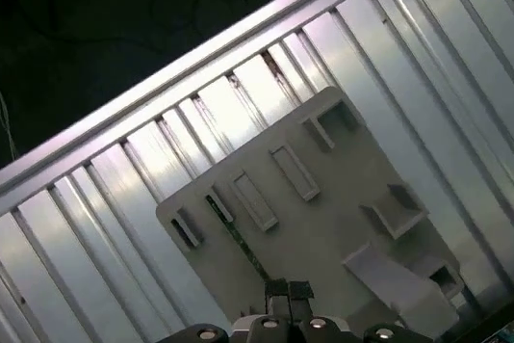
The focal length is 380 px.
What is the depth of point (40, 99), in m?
1.158
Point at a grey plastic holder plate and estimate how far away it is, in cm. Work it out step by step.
Location: (307, 193)
Edge pixels: (216, 299), (397, 174)
Span in the image = sqrt((397 - 216)^2 + (299 - 174)^2) = 220 px
Actual span ≈ 20.5 cm
Depth = focal length * actual span / span in the image = 380 * 20.5 / 220 = 35.4 cm
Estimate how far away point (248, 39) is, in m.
0.374
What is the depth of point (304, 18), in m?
0.371
